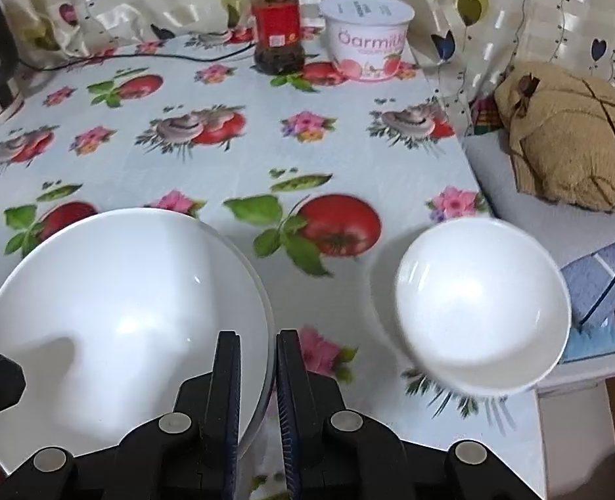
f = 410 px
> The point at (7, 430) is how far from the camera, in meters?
0.102 m.
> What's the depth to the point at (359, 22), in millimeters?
396 mm.
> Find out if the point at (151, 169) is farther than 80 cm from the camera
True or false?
False.
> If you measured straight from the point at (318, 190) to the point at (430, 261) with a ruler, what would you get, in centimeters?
13.8 cm.
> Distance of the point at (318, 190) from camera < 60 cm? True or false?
True.
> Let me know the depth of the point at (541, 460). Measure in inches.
7.9 in.
